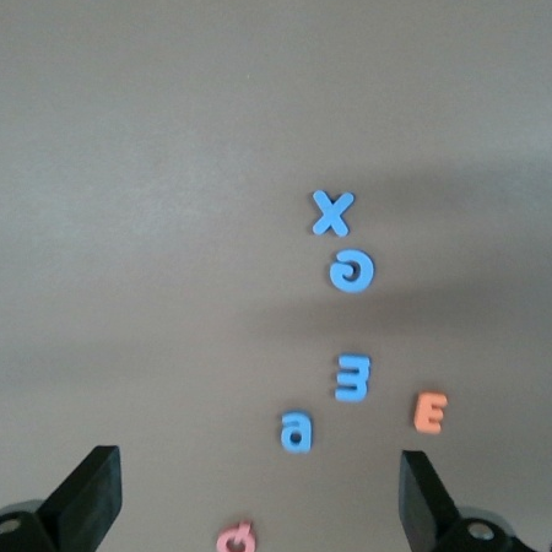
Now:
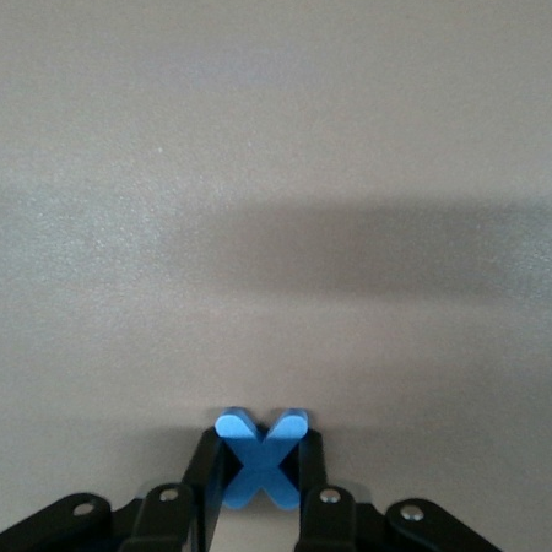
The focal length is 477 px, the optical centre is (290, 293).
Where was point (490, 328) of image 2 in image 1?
[400, 133]
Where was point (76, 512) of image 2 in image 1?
on the gripper
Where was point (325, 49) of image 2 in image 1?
[313, 19]
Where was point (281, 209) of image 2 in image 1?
[303, 93]
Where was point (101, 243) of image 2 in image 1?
[227, 121]
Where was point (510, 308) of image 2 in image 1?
[408, 122]
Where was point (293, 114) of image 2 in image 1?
[303, 50]
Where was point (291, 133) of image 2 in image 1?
[303, 58]
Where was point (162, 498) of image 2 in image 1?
on the gripper
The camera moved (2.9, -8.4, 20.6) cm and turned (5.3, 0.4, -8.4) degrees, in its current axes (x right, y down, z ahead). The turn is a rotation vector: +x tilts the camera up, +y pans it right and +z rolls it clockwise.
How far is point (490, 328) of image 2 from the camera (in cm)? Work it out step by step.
Match in image 1: (400, 133)
Lens distortion: small
Without the rotation = (400, 133) rotated by (-5.3, -0.4, 8.4) degrees = (412, 198)
Shift in y = 198 - 328 = -130 px
Pixels from centre = 198 - 293 = -95 px
Depth = (focal length × move down - pixels from centre × move ahead) / shift = (477 × (-8.4) - (-95) × 20.6) / (-130) = (-4006.8 - (-1957)) / (-130) = -2049.8 / (-130) = 15.8 cm
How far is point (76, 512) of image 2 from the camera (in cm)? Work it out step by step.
Match in image 1: it moves with the camera, so can't triangulate
Depth ≈ 10.8 cm
